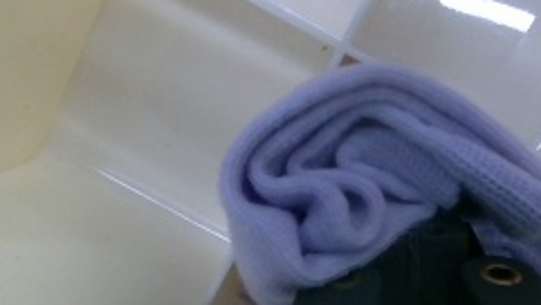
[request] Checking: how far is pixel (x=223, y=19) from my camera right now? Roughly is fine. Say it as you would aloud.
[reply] Twelve centimetres
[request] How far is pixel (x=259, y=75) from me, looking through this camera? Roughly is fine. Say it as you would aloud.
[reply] Twelve centimetres
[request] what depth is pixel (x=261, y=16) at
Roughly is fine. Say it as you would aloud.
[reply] Twelve centimetres
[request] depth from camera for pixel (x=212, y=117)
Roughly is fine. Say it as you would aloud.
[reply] Twelve centimetres
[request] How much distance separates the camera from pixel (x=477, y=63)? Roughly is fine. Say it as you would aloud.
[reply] Eleven centimetres
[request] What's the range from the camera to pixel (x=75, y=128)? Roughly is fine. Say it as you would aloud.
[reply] Thirteen centimetres
